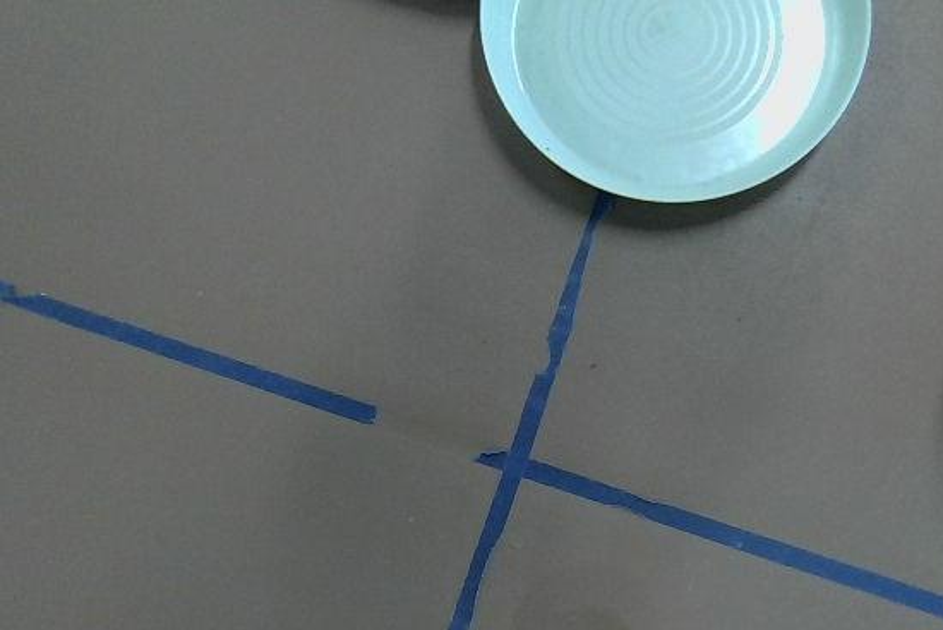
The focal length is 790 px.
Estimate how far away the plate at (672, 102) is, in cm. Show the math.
Actual size ≈ 16.3 cm
Opposite edges: (503, 101), (849, 101)
Size in the image = 849 - 503 = 346 px
Depth = focal length × actual size / size in the image = 790 × 16.3 / 346 = 37.2 cm
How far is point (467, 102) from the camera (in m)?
0.39
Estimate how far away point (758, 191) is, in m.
0.39
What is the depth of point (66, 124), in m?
0.40
